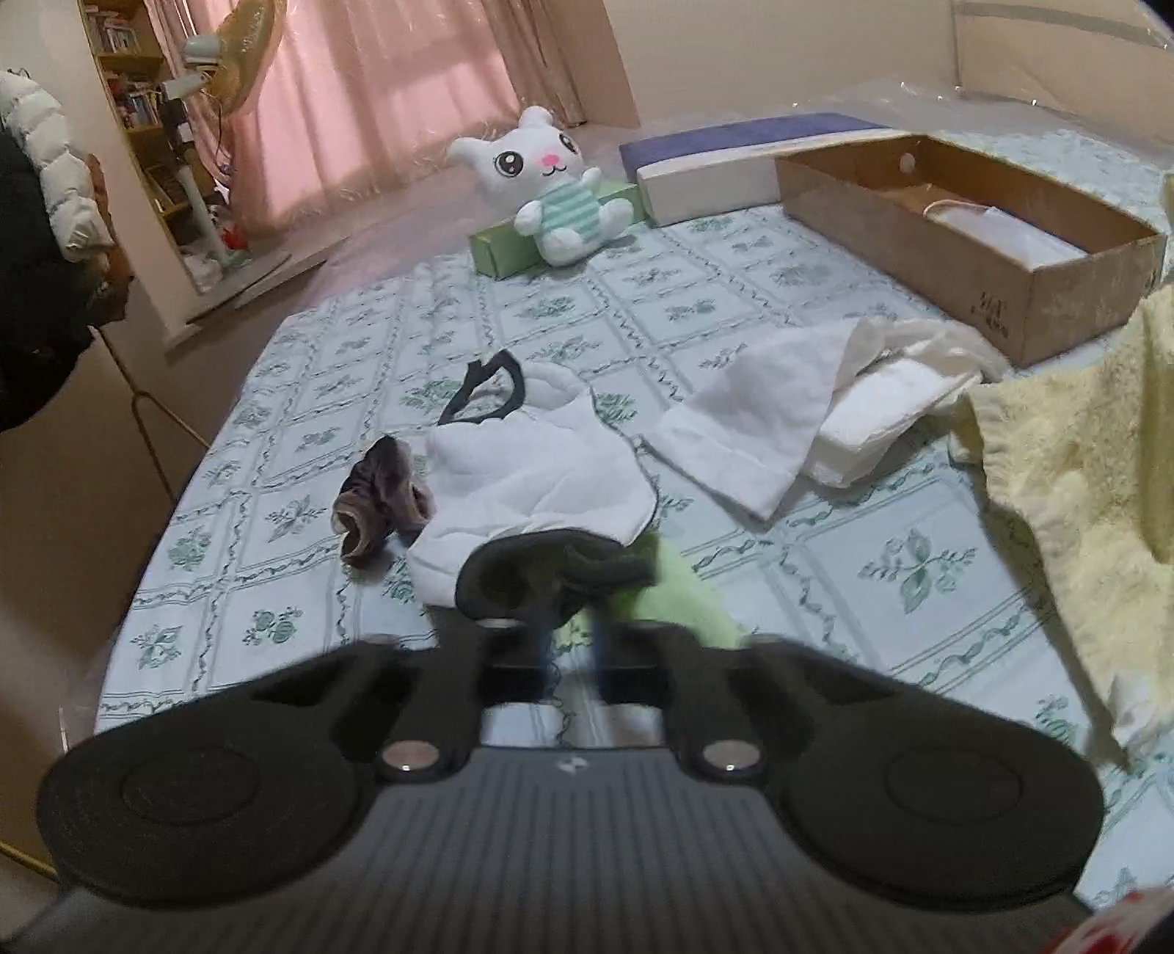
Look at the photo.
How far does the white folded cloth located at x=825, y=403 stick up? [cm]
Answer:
5.3
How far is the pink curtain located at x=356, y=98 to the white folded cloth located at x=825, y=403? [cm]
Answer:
210.8
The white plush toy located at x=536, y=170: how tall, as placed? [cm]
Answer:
13.6
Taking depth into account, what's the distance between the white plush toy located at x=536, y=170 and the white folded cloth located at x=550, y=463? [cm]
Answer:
37.6
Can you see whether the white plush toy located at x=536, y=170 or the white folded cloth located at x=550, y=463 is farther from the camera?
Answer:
white plush toy
